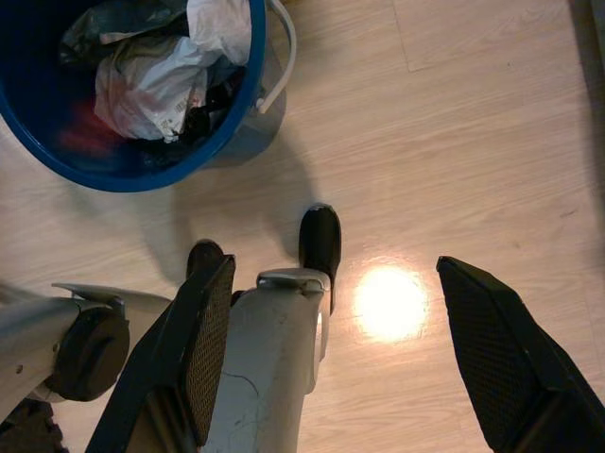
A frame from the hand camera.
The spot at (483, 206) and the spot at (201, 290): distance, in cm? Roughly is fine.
about 59 centimeters
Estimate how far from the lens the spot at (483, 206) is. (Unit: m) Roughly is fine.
about 0.59 meters
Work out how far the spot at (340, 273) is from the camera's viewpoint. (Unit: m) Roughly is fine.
about 0.62 meters
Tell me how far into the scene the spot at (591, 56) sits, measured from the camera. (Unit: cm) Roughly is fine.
about 56 centimeters
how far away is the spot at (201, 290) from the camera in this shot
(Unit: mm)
about 87 millimeters
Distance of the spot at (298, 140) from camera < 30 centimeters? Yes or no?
no
